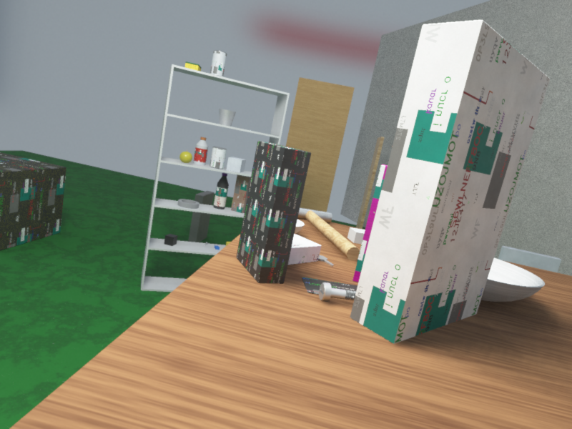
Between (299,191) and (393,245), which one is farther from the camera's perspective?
(299,191)

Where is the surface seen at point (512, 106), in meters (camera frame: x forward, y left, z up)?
(0.440, -0.251, 0.119)

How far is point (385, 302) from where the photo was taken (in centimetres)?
41.8

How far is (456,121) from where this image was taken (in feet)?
1.211

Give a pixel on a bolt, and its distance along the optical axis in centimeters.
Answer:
(334,293), 48.3 centimeters

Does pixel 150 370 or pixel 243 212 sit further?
pixel 243 212

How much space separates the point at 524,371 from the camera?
41.0 centimetres

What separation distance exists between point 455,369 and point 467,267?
14.1cm

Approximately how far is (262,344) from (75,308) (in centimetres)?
172.0

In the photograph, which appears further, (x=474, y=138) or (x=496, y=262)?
(x=496, y=262)

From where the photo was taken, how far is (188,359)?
31.4 centimetres

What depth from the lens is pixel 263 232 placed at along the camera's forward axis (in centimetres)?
50.0

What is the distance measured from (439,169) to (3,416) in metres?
1.361

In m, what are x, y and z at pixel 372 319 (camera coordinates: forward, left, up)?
(0.430, -0.094, -0.114)

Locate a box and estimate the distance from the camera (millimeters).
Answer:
(447, 179), 389 millimeters

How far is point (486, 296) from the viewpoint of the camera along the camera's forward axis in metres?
0.585

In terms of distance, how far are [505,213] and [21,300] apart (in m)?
1.945

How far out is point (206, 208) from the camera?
216.3cm

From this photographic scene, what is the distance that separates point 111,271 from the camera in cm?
224.3

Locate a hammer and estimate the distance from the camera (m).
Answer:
(329, 232), 0.786 m
